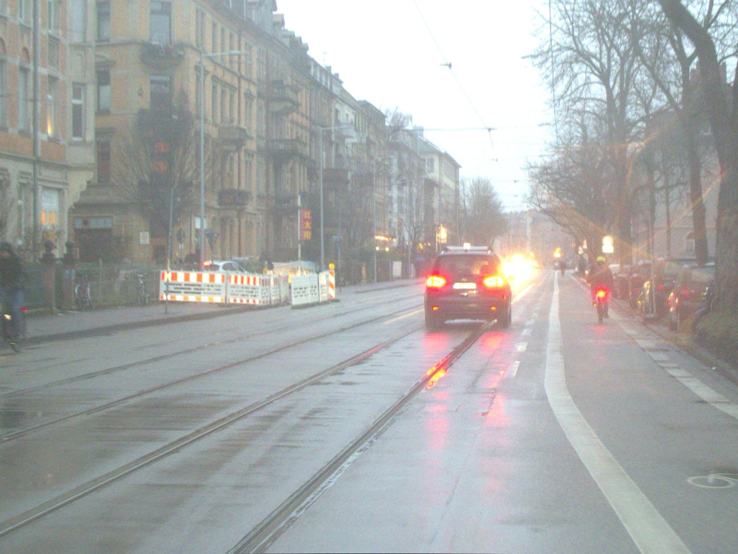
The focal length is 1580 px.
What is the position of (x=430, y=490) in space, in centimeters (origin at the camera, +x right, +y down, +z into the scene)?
(40, 139, 1037)

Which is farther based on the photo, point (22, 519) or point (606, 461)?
point (606, 461)

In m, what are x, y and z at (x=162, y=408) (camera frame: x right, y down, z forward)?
(-6.60, 4.17, 50.47)

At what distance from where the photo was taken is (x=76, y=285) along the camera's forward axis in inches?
1636

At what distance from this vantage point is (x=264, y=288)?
51012mm

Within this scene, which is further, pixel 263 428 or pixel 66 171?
pixel 66 171

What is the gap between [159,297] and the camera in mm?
50525

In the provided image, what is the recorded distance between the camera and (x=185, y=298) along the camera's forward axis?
50.6 meters

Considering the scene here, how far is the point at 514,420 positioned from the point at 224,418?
36435 millimetres

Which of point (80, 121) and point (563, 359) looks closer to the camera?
point (563, 359)

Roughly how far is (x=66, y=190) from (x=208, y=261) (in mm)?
10926

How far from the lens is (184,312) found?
5063cm

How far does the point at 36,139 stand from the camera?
55.8 m

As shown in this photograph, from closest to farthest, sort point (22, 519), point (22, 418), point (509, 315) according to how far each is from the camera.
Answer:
point (22, 519)
point (22, 418)
point (509, 315)

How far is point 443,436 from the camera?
44.0 ft

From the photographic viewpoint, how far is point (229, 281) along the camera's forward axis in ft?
167

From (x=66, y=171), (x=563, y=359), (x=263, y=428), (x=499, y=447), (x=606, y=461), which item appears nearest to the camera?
(x=606, y=461)

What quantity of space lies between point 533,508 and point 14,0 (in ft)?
156

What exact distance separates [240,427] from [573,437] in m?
37.7

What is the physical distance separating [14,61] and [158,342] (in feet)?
37.5

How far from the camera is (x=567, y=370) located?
21675 millimetres

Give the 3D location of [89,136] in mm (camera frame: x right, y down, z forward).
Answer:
(-10794, -5397, 61004)

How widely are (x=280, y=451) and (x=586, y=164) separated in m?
36.0
